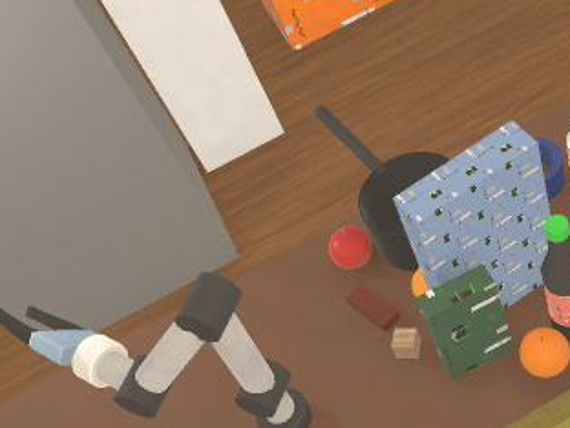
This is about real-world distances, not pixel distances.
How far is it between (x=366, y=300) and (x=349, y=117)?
1444 mm

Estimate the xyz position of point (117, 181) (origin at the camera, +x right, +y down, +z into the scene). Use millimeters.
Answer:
(-393, -73, 2230)

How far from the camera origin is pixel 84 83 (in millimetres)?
2037

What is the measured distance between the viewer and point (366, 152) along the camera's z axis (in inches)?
56.97

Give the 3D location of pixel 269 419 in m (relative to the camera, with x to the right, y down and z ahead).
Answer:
(-0.022, 0.289, 1.257)

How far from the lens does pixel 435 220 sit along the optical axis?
1095mm

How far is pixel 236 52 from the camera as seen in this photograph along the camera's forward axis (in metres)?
2.557

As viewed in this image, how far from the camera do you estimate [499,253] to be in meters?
1.197

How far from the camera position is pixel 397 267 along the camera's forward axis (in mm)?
1404

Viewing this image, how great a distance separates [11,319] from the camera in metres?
1.292

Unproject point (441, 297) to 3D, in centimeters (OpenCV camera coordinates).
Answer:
(20.1, 10.7, 113.7)

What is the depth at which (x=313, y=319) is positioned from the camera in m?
1.399

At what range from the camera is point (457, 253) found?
115.4cm

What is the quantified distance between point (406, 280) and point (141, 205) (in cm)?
107.0
